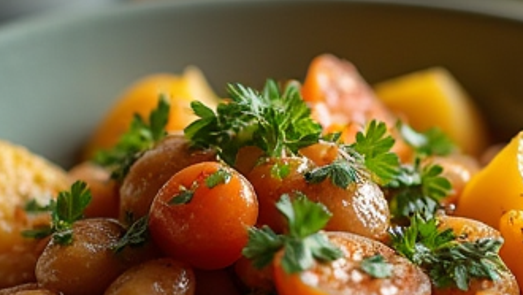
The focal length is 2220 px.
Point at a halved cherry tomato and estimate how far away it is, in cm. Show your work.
Location: (354, 289)
Endpoints: (276, 289), (431, 287)
Size in pixels = √((431 - 276)² + (289 - 287)²) = 155 px
Real size ≈ 2.8 cm
Depth = focal length · real size / size in pixels = 2220 · 2.8 / 155 = 40.1 cm
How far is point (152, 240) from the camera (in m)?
0.423
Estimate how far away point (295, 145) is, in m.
0.432
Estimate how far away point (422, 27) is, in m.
0.534
